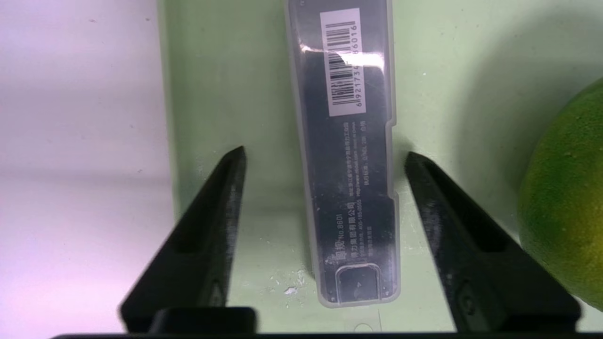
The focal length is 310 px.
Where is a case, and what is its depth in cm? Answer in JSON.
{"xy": [348, 155], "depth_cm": 11.3}
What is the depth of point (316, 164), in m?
0.114
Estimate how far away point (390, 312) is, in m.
0.149
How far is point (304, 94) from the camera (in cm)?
10.8
